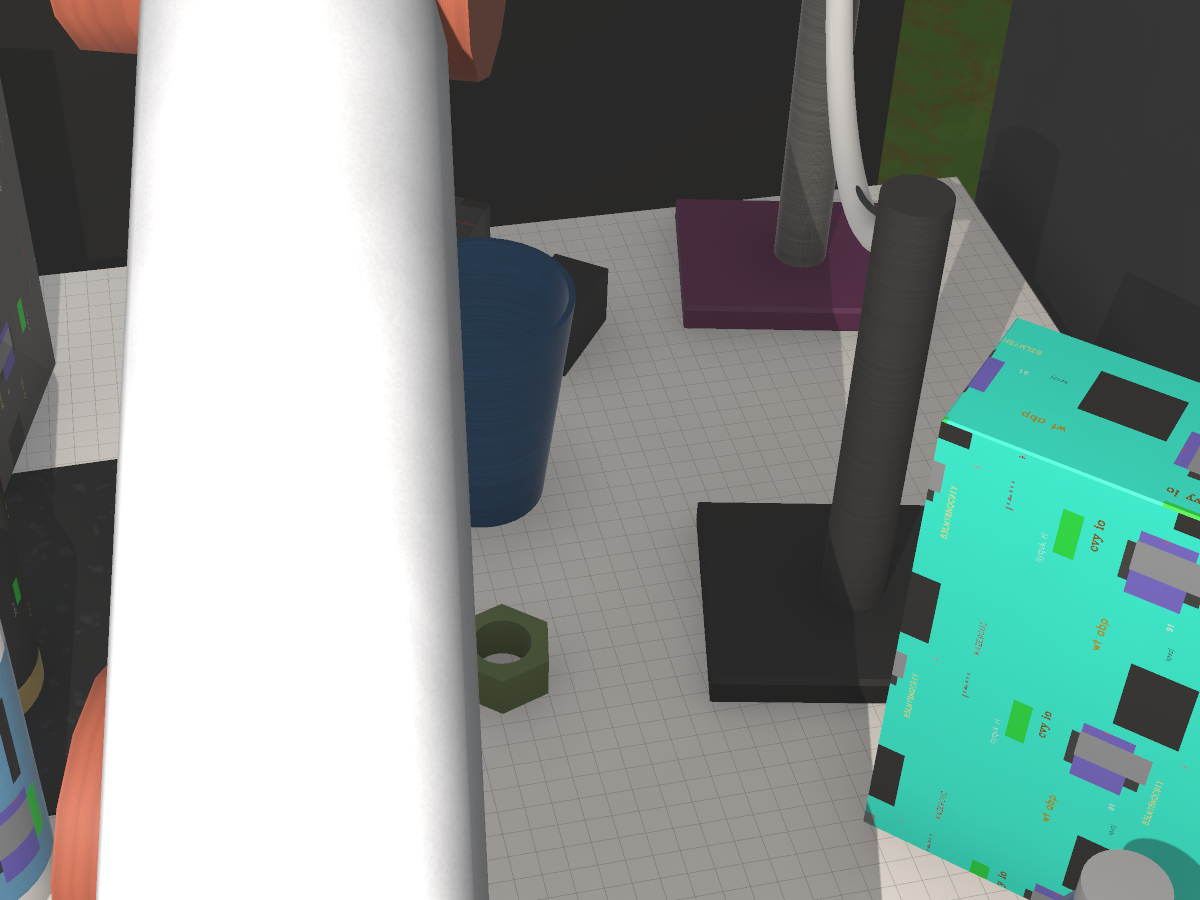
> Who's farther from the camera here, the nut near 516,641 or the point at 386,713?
the nut near 516,641
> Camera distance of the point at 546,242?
107.2 centimetres
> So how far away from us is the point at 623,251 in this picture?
106.8 centimetres
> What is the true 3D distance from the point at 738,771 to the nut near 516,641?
11.1 centimetres
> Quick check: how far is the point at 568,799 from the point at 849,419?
19.0 centimetres
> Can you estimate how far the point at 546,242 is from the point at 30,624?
38.8 centimetres
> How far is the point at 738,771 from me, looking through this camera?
79.9 centimetres
